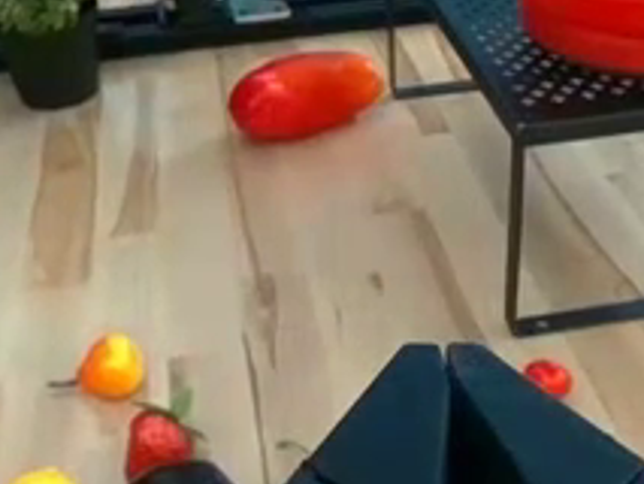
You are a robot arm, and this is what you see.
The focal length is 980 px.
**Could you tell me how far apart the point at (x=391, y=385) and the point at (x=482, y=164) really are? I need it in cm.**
62.0

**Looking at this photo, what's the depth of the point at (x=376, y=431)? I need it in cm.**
8.2

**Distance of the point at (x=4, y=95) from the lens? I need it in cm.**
84.3

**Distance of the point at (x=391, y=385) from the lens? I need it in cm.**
9.3

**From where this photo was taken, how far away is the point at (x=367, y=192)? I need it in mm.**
678

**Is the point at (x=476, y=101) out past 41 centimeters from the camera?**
Yes

